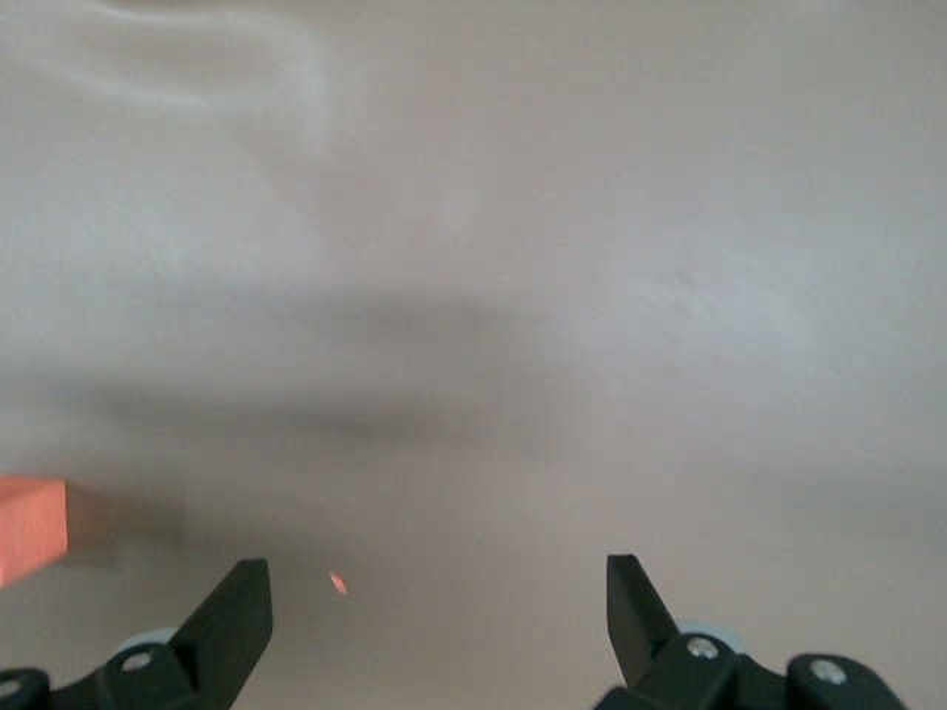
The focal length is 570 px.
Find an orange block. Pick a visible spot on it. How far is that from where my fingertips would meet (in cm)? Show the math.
Where the fingertips would meet: pixel (439, 565), depth: about 16.4 cm
Orange block: pixel (34, 539), depth: about 45.5 cm
Forward = object depth - fingertip depth = 45.5 - 16.4 = 29.1 cm
Right of the fingertips: about -34.5 cm
Down from the fingertips: about 8.6 cm
Straight-line distance = sqrt(forward^2 + right^2 + down^2) = sqrt(29.1^2 + (-34.5)^2 + 8.6^2) = 45.9 cm
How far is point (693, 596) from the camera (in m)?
0.429
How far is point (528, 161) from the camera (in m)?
0.414
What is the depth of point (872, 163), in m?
0.387
